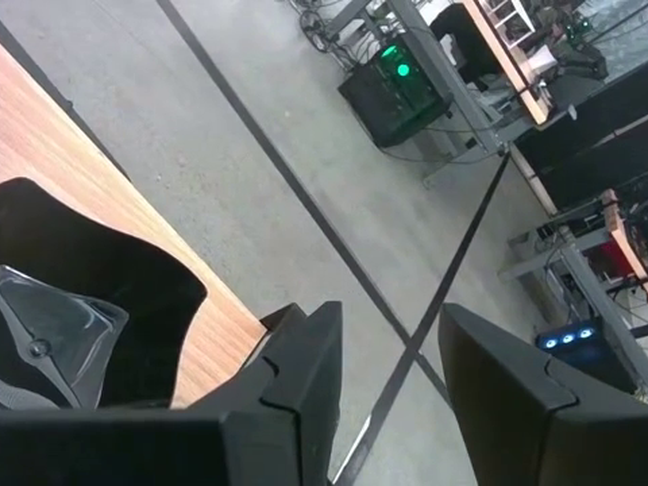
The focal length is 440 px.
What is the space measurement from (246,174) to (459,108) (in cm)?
165.1

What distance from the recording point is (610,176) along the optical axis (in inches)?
169.43

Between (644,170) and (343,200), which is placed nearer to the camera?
(343,200)

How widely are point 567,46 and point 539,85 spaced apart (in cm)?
48.3

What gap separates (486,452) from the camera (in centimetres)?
7.7

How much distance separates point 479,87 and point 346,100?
1041 millimetres

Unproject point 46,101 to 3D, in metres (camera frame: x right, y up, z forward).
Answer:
(-0.141, 0.072, 0.231)

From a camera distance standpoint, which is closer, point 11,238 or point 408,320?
point 11,238

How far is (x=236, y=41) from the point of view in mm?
2249

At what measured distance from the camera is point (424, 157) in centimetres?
322.5

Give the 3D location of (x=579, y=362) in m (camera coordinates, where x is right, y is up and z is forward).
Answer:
(1.884, -0.879, 3.089)

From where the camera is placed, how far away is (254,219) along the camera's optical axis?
1788mm

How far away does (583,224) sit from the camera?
3.317m

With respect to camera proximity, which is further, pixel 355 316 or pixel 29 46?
pixel 355 316

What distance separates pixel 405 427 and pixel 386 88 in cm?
196.8

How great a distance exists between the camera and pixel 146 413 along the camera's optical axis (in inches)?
1.45

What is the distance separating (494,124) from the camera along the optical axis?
9.393 feet

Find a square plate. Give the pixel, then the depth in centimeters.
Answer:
(39, 338), 16.2 centimeters
